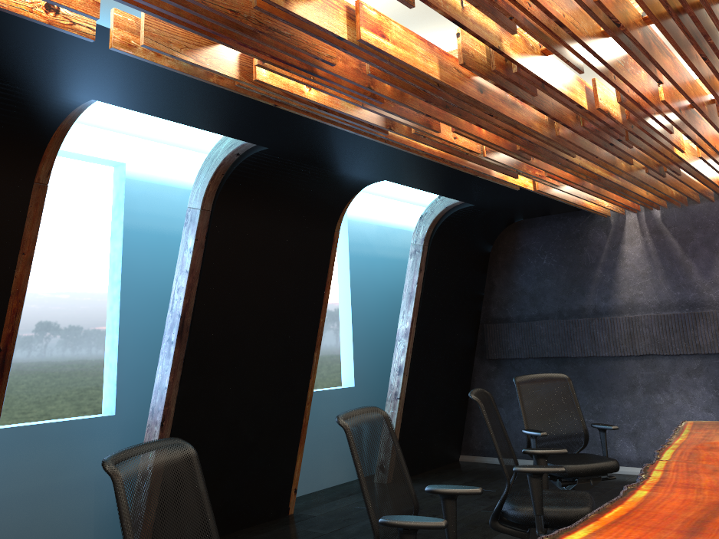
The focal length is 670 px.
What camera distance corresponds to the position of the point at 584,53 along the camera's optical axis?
3.36 m

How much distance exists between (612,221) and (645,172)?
2.38 metres

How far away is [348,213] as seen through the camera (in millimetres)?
8827

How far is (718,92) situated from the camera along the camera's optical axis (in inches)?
158

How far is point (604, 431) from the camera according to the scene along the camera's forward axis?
19.2ft

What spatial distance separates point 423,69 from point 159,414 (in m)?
3.53

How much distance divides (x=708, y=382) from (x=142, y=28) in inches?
277

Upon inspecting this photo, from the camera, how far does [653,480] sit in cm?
359

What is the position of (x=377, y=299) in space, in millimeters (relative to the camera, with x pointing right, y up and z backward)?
(239, -384, -9137)

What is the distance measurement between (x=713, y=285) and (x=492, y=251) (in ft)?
8.85

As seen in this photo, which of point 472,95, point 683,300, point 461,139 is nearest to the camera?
point 472,95

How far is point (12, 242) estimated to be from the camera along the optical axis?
423 cm

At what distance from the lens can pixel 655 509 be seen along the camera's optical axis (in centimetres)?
301

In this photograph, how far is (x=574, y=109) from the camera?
4.17 metres

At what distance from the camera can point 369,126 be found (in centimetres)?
430

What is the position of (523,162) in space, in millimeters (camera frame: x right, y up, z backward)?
(1334, 869, -5403)

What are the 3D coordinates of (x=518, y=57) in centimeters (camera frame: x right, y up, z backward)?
(82, 109, -337)

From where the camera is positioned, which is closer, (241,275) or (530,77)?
(530,77)

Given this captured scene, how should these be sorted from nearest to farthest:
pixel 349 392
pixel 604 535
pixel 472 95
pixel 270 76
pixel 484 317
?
pixel 604 535 → pixel 270 76 → pixel 472 95 → pixel 349 392 → pixel 484 317

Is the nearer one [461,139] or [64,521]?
[461,139]

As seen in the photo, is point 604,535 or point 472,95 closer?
point 604,535

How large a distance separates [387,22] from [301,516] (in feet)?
16.6

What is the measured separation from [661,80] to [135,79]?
2983mm
